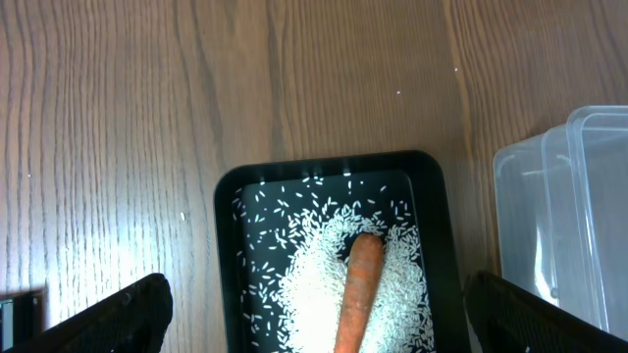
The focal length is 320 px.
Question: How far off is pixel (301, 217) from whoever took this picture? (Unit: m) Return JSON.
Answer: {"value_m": 0.281}

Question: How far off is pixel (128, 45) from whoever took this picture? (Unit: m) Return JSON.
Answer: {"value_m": 0.278}

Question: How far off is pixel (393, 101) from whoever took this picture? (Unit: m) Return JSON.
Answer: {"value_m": 0.315}

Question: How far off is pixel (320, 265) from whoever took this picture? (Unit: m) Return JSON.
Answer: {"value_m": 0.278}

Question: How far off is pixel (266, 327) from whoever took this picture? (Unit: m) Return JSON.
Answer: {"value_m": 0.265}

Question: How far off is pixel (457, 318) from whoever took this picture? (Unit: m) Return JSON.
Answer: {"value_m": 0.264}

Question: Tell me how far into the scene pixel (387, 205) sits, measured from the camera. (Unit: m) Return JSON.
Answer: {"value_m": 0.296}

